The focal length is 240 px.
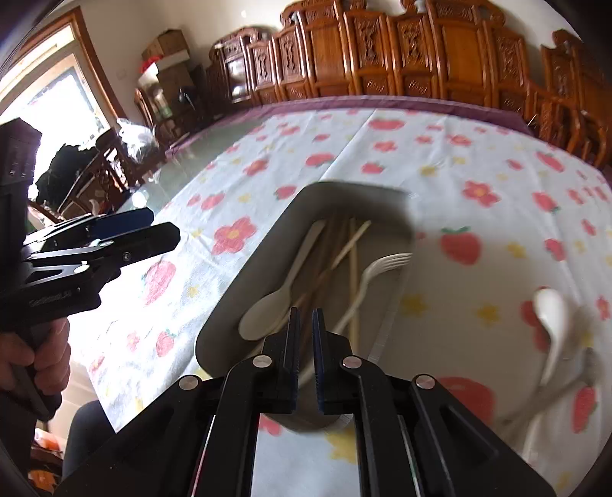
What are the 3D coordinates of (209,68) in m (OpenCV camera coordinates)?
(-0.740, -1.468, 1.263)

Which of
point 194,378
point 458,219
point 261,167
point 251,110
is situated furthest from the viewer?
point 251,110

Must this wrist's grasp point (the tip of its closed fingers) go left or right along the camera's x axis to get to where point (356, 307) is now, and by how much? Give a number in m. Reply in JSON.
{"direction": "right", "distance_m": 0.041}

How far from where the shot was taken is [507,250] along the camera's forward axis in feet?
0.592

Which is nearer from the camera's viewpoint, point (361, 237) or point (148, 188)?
point (361, 237)

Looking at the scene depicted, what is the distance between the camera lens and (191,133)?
52.63 inches

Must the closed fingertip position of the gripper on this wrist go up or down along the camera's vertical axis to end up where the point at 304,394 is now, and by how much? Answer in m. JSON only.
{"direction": "down", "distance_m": 0.068}

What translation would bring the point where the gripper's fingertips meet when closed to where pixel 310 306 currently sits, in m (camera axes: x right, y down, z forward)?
(0.004, 0.006, 0.078)

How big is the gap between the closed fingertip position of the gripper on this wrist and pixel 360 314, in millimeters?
78

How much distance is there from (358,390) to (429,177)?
0.996ft

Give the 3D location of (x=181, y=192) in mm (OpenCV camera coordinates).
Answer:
(-275, -147, 461)

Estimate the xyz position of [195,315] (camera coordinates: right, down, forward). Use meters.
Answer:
(-0.122, 0.064, 0.237)

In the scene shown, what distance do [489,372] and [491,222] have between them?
0.560 ft

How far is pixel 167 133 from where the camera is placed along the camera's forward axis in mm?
1286

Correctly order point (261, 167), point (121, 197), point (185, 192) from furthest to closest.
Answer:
point (121, 197) > point (185, 192) > point (261, 167)

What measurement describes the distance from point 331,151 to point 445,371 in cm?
37.4

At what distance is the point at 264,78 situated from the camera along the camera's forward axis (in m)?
1.170

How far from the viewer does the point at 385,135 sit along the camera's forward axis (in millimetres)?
383

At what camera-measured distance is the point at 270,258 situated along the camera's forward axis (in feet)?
0.685

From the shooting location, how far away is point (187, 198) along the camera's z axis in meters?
0.429

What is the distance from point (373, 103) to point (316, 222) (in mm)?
916

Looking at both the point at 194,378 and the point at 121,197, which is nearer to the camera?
the point at 194,378

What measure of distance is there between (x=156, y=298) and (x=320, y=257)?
0.226 meters

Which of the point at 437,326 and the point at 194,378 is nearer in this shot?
the point at 194,378

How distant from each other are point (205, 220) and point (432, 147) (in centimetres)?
39.6

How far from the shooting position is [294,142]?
0.453 meters

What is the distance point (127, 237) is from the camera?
0.340 ft
